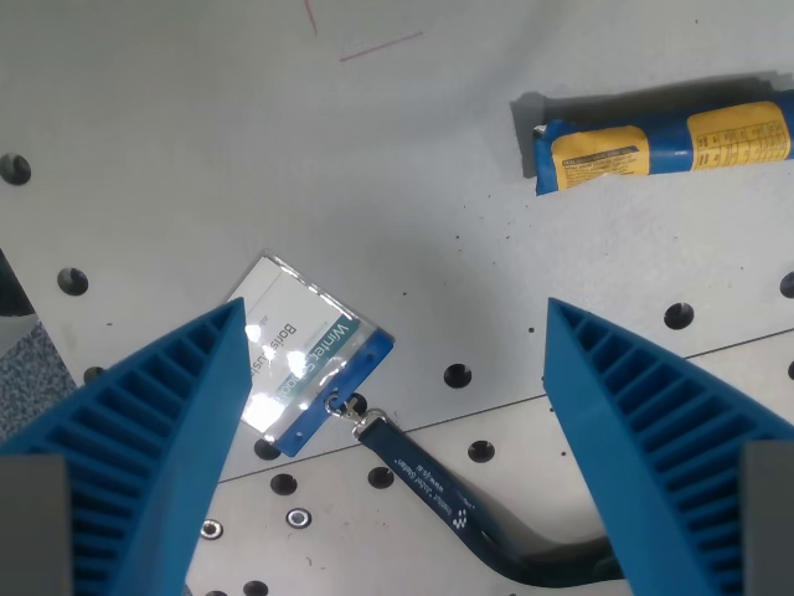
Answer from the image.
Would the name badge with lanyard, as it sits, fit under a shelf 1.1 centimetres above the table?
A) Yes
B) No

B)

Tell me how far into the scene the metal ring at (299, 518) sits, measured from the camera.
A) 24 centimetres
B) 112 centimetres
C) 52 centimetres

C)

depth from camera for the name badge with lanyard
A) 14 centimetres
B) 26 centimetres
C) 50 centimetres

C)

